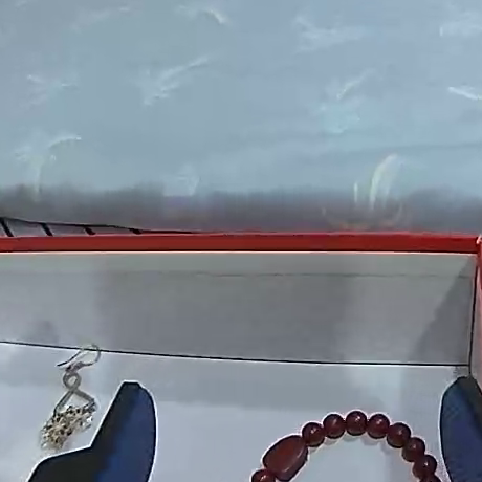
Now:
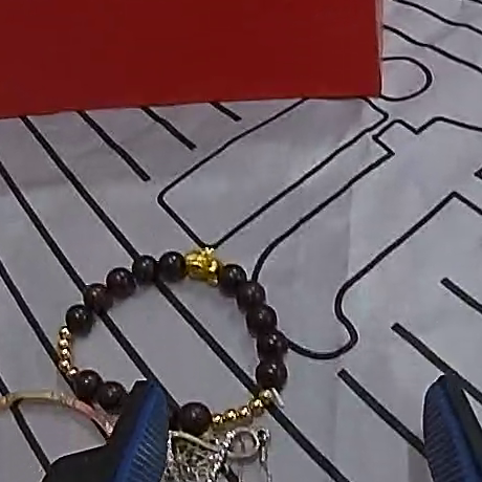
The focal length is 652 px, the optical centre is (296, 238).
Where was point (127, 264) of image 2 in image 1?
out of view
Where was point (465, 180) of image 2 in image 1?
out of view
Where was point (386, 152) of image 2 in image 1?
out of view
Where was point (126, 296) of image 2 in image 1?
out of view
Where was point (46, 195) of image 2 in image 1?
out of view
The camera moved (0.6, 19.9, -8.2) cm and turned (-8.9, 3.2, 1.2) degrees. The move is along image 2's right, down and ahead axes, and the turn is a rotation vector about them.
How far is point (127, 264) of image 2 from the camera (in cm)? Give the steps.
In image 1: out of view, so can't triangulate
Estimated depth ≈ 19.0 cm
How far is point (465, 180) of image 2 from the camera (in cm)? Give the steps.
In image 1: out of view, so can't triangulate
Estimated depth ≈ 19.1 cm
